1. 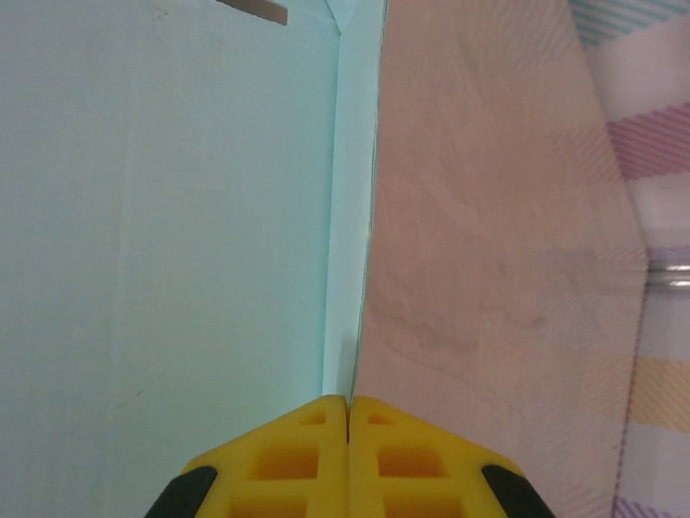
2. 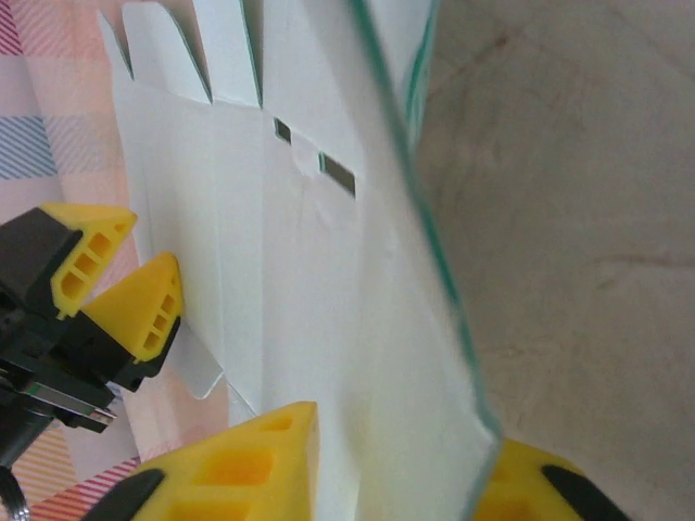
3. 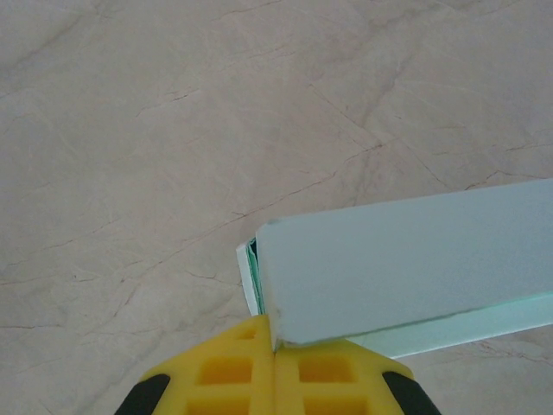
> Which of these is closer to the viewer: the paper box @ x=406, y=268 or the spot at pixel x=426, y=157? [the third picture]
the paper box @ x=406, y=268
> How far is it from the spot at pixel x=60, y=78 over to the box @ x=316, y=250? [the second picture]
42 centimeters
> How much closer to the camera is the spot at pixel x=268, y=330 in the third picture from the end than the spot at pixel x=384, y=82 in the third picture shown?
9 centimeters
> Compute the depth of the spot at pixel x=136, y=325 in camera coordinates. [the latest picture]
18 centimeters
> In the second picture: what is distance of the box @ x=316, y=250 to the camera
14 centimeters
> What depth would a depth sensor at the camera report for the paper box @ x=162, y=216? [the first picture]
11 centimeters
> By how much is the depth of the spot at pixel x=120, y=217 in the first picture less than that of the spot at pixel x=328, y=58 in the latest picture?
11 centimeters
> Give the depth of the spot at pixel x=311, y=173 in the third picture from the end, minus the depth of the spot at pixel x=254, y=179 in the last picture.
-5 centimeters
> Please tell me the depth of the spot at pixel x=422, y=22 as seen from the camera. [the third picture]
23 centimeters
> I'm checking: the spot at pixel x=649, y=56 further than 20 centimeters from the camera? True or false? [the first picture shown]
true
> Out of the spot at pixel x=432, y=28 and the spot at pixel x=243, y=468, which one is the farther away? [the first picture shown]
the spot at pixel x=432, y=28
